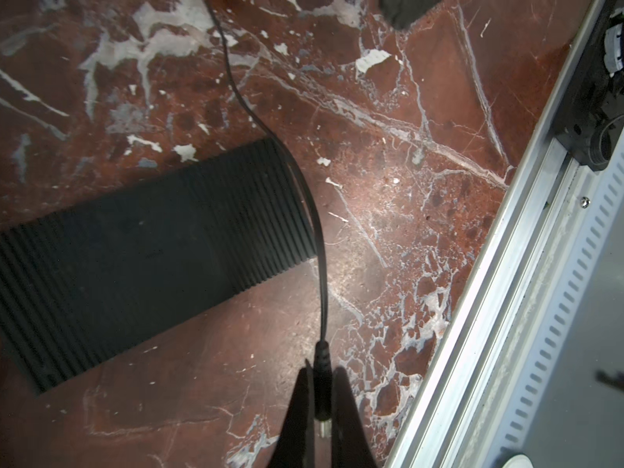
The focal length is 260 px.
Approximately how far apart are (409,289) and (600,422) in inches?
10.81

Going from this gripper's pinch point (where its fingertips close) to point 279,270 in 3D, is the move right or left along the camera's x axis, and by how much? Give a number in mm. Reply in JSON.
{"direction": "left", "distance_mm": 21}

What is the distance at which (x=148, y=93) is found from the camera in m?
0.146

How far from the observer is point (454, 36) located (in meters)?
0.192

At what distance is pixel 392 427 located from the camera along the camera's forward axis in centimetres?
19.9

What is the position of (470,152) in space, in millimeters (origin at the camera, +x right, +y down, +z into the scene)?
(126, -60, 202)

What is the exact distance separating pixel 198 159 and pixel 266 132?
0.139 feet

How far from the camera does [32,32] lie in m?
0.133

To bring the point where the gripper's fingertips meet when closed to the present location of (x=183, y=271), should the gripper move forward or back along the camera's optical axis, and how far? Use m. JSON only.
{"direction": "forward", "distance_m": 0.037}

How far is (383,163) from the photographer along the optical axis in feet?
0.602

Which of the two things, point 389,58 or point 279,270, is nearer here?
point 279,270

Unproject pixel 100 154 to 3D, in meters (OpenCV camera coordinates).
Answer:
(-0.110, -0.039, 0.143)

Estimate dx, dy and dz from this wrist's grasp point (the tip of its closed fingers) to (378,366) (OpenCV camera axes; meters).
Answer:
(0.046, 0.041, 0.098)

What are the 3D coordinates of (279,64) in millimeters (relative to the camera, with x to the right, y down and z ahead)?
(-20, -97, 162)

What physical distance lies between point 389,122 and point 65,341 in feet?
0.689

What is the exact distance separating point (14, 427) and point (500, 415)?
331 mm

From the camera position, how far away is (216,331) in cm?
16.2

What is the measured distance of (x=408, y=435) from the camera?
20.2 centimetres

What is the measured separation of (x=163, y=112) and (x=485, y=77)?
231mm

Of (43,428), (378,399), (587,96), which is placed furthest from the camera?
(587,96)

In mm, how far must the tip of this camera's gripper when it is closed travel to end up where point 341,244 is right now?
97

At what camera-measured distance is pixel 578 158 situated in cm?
22.6

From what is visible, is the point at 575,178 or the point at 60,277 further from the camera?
the point at 575,178

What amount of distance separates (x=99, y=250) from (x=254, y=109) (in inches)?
4.13

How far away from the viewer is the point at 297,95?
166 millimetres

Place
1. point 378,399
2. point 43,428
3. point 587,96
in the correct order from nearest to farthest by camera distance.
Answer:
point 43,428 < point 378,399 < point 587,96

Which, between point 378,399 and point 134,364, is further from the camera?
point 378,399
